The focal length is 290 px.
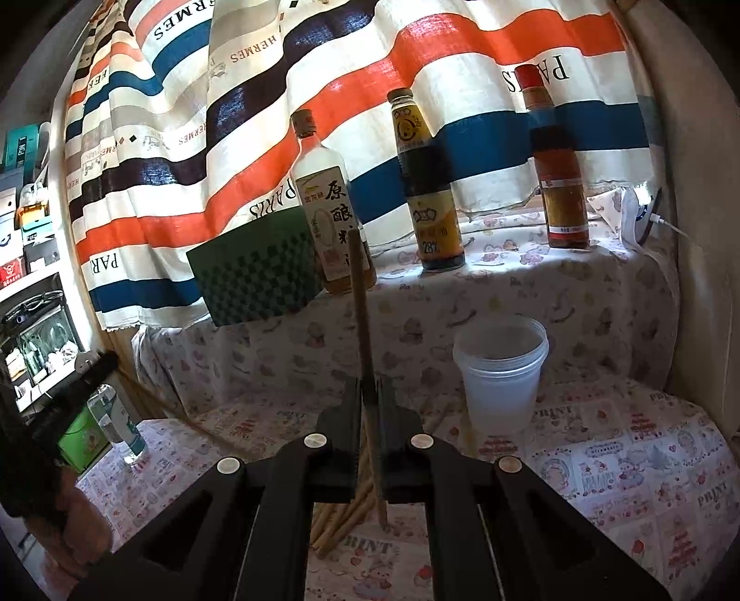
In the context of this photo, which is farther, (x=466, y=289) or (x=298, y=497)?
(x=466, y=289)

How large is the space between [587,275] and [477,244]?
6.65 inches

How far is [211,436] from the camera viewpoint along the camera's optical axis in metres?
0.37

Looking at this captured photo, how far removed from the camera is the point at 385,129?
316 millimetres

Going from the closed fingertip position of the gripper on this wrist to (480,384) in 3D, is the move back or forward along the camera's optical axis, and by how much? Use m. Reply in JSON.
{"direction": "forward", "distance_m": 0.110}

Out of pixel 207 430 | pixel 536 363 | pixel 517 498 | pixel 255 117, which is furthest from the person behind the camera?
pixel 207 430

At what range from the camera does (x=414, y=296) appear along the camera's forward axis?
333mm

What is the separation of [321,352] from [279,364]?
84 mm

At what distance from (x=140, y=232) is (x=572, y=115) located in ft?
2.46

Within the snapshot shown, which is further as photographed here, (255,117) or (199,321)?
(199,321)

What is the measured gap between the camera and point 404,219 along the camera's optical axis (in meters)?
0.37

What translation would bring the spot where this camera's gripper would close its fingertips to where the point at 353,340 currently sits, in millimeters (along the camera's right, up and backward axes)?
(-23, -2, -245)

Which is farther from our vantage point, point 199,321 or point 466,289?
point 199,321

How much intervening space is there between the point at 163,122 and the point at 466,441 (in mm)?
774

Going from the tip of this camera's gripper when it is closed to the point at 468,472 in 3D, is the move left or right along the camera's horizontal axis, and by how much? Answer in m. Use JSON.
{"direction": "right", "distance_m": 0.027}

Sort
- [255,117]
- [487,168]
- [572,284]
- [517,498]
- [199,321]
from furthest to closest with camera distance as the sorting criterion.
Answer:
[199,321]
[255,117]
[572,284]
[487,168]
[517,498]

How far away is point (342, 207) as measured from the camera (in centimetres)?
33.1

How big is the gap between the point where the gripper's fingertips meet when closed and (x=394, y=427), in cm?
4.2

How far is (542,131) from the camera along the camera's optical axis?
25.1cm

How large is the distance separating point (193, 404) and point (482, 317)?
614 mm

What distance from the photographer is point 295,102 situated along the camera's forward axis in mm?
312

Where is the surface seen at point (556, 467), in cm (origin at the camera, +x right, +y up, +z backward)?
(17.3, -14.5, -19.2)

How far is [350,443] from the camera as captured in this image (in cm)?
7.8

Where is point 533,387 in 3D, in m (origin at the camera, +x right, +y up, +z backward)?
(0.157, -0.072, -0.234)

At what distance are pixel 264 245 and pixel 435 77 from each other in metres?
0.28

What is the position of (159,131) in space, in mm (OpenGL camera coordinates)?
(-443, 380, -381)

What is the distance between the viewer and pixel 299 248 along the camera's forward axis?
0.38 metres
